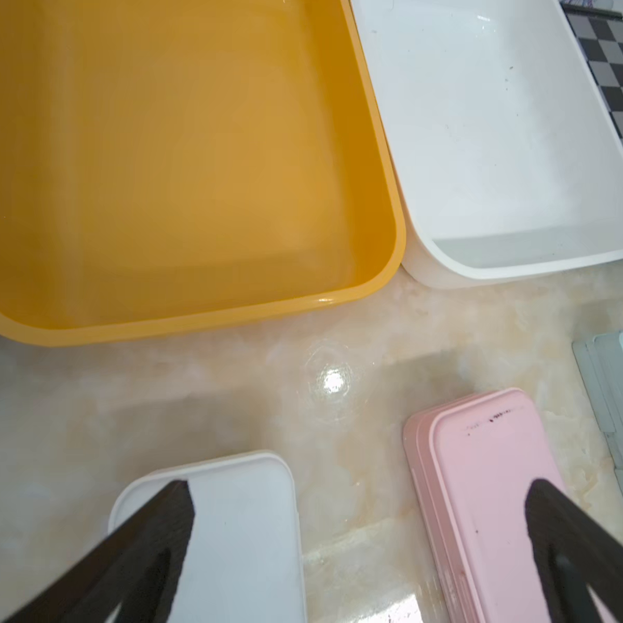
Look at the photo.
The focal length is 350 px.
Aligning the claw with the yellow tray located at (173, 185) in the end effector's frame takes 14.9 cm left and 4.2 cm up.
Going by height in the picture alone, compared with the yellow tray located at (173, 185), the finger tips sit lower.
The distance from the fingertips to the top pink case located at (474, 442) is 15.4 cm.
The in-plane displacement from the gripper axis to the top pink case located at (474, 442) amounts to 7.4 cm right and 8.9 cm down.
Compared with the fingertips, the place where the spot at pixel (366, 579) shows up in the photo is lower.
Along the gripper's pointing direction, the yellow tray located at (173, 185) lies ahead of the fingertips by 22.5 cm.
